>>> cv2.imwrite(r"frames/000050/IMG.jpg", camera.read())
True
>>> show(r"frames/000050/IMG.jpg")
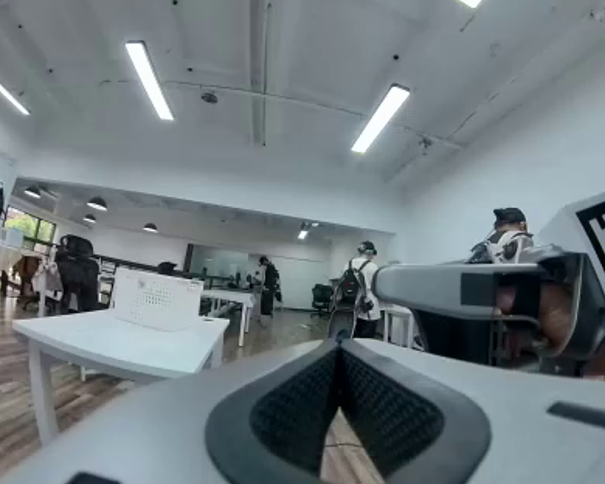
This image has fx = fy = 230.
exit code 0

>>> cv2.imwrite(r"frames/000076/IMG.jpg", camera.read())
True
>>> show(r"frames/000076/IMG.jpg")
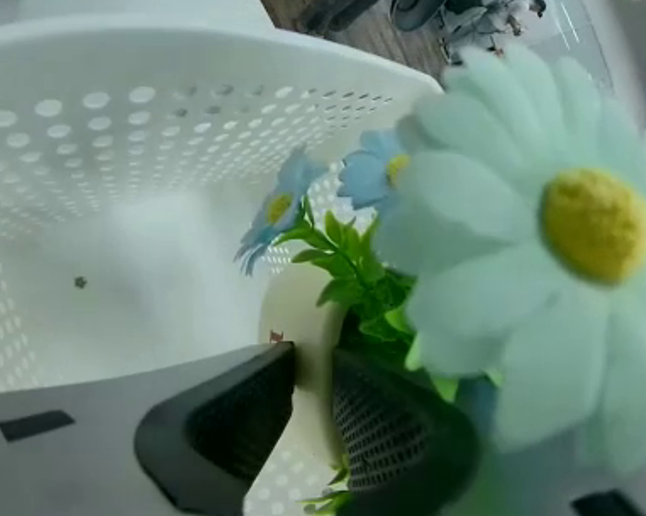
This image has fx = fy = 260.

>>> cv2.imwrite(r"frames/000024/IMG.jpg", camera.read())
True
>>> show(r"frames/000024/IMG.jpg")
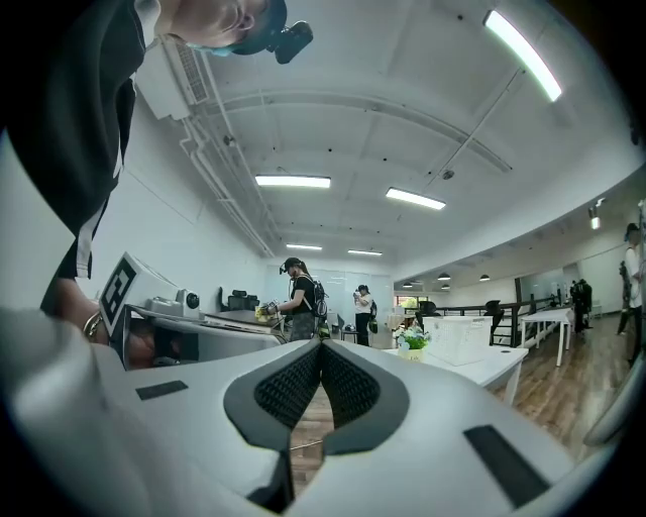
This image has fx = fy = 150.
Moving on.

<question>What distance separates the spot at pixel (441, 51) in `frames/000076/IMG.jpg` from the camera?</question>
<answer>271 cm.</answer>
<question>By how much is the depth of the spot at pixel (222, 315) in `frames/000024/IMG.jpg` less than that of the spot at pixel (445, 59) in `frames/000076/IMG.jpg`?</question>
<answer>122 cm.</answer>
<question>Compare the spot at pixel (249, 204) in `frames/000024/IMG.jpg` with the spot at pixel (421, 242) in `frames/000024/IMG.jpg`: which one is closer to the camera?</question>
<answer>The spot at pixel (249, 204) in `frames/000024/IMG.jpg`.</answer>
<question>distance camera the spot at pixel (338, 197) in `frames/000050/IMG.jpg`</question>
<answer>408 cm.</answer>
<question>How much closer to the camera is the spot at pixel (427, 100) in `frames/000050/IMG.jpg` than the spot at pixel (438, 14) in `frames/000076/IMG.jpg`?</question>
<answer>44 cm.</answer>
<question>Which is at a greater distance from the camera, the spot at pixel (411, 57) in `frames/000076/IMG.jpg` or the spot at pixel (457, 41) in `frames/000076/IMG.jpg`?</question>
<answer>The spot at pixel (457, 41) in `frames/000076/IMG.jpg`.</answer>
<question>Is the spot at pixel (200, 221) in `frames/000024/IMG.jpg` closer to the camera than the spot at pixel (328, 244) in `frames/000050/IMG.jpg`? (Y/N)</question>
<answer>Y.</answer>
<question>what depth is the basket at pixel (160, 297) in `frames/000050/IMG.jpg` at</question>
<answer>90 cm.</answer>
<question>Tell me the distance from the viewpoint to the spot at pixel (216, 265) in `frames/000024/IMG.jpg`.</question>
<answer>311 cm.</answer>
